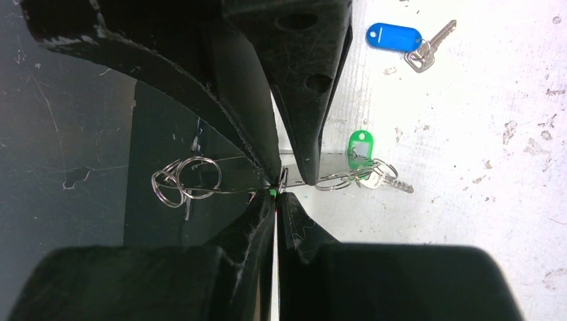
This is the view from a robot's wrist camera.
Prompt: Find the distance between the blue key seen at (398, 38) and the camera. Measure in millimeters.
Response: 260 mm

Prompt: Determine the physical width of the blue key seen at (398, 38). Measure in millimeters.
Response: 21 mm

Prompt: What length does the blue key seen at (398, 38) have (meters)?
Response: 0.049 m

